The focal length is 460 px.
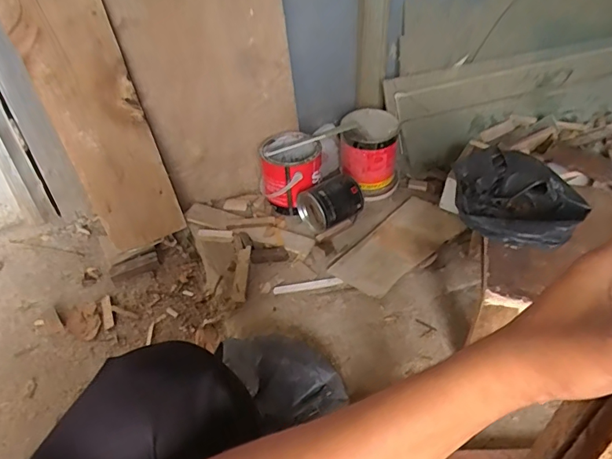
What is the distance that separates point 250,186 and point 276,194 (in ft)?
0.39

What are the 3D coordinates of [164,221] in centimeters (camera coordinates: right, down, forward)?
(-34.9, -1.9, 112.8)

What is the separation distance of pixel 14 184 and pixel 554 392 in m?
1.29

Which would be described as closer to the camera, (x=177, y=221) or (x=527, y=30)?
(x=177, y=221)

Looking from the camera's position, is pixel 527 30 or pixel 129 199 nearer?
pixel 129 199

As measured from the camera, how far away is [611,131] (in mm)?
1384

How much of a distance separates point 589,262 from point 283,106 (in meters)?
0.99

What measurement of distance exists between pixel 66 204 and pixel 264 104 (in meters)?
0.61

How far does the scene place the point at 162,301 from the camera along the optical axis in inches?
40.53

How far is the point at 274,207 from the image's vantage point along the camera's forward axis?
117.3cm

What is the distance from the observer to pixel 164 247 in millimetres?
1146

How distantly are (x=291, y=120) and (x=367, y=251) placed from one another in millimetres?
415

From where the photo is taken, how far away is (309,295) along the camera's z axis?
38.15 inches

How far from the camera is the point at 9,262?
113.8cm

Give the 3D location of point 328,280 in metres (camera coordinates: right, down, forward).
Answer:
(0.049, 0.110, 0.994)

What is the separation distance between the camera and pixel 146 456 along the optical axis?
0.29m

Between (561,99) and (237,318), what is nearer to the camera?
(237,318)

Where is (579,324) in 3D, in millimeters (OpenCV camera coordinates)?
(146, 51, 246)

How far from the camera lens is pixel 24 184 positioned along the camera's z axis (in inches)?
46.40

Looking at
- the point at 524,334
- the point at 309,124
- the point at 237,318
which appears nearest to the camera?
the point at 524,334

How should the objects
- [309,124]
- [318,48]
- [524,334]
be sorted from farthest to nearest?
[309,124] → [318,48] → [524,334]

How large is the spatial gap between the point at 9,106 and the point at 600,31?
1.63 metres

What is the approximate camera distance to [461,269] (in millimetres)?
1009
